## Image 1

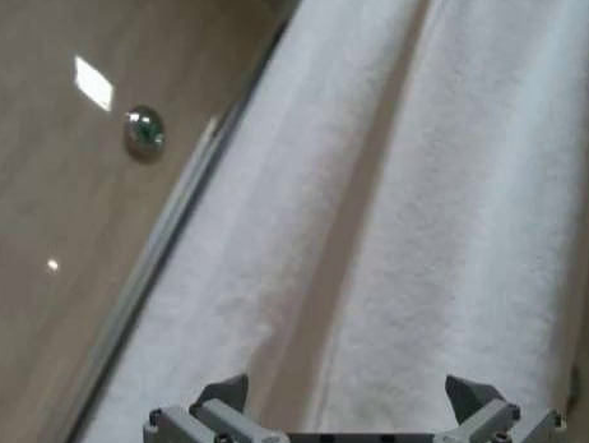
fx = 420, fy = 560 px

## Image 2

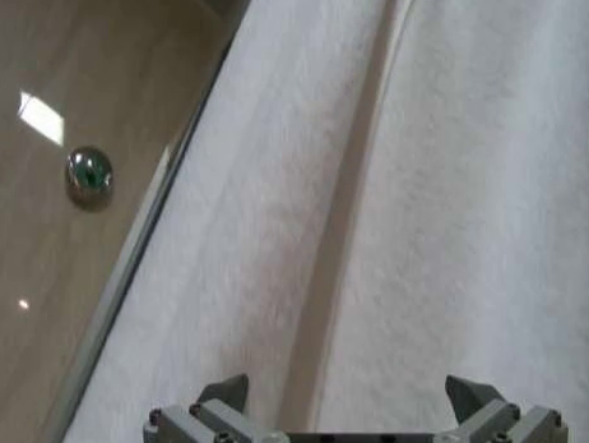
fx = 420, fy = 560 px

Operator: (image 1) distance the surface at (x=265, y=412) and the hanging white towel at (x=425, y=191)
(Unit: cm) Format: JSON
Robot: {"value_cm": 18.8}
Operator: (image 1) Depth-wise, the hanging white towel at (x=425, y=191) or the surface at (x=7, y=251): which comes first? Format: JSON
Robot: {"value": "hanging white towel at (x=425, y=191)"}
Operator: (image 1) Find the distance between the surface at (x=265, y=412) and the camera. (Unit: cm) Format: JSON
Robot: {"value_cm": 26.7}
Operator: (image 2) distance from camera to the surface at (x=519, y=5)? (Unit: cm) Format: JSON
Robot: {"value_cm": 36.1}
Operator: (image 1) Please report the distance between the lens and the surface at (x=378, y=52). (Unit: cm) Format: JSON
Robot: {"value_cm": 36.5}
